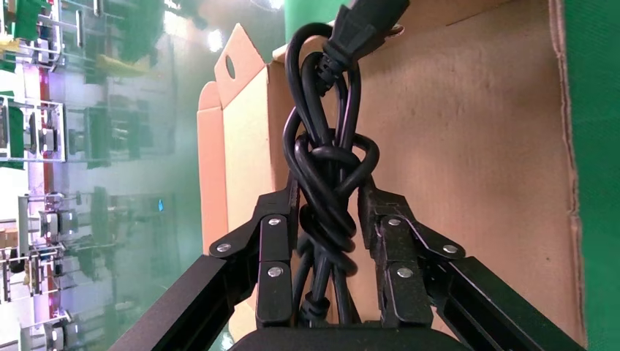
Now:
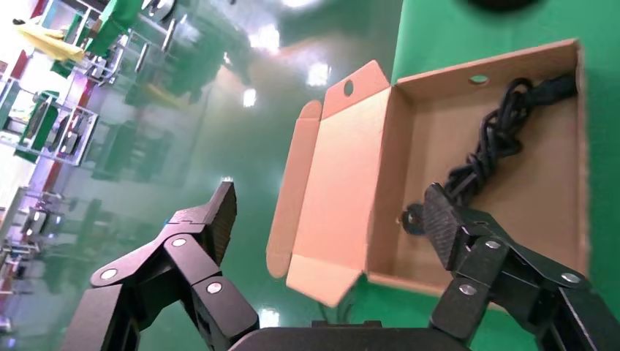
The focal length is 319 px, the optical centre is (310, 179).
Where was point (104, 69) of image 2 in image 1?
[49, 51]
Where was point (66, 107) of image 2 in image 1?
[28, 104]
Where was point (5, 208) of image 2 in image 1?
[16, 219]
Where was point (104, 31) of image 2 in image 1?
[21, 11]
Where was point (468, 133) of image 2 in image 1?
[390, 117]
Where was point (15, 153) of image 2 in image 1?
[1, 165]
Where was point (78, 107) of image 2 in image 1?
[40, 100]
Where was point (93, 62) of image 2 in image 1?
[33, 47]
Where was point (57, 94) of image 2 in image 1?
[11, 93]
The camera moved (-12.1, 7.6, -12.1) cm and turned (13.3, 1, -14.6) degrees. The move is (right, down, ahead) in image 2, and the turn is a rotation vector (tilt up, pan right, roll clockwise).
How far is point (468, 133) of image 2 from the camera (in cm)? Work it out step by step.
Match in image 1: (390, 117)
Lens distortion: small
With the camera's turn undone = (390, 117) rotated by (-13.3, -1, 14.6) degrees = (387, 212)
Parallax in x = 387 − 468 = -81 px
Pixels from centre = 387 − 310 = 77 px
Depth = (focal length × move right − pixels from centre × move ahead) ÷ parallax = (319 × (-12.1) − 77 × (-12.1)) ÷ (-81) = (-3859.9 − (-931.7)) ÷ (-81) = -2928.2 ÷ (-81) = 36.2 cm
